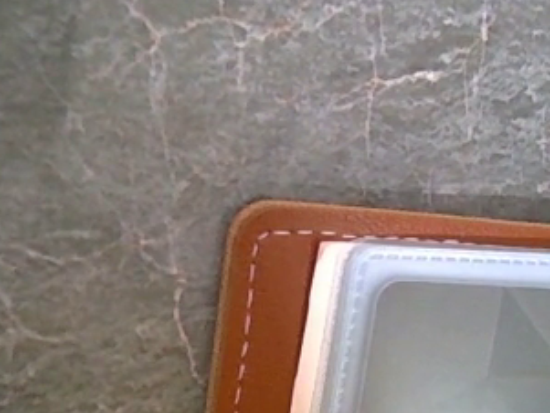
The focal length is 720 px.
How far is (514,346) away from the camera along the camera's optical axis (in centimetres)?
9.9

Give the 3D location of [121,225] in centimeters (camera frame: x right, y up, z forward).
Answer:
(-1.6, -0.2, 7.8)

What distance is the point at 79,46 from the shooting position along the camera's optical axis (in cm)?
7.3

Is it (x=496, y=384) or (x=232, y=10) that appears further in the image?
(x=496, y=384)

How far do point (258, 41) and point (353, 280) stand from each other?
30mm

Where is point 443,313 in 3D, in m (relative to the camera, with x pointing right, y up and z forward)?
(0.022, -0.014, 0.094)

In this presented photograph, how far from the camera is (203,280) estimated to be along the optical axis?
8.3 centimetres

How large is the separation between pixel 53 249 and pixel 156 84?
0.065ft

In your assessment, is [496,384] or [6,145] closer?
[6,145]

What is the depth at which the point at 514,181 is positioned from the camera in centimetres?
9.9

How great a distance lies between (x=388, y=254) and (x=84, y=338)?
3.8 centimetres

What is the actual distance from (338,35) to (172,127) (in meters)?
0.022

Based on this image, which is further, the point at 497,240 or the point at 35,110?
the point at 497,240

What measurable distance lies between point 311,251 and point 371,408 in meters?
0.023

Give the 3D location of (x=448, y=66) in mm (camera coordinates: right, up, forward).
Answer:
(22, 17, 91)

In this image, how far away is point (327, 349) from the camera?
0.290 ft

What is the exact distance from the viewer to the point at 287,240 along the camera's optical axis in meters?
0.085

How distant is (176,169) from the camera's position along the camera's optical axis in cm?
7.9

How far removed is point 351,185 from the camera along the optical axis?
0.290 ft

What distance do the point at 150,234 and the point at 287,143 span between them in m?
0.019

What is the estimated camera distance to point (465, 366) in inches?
3.80
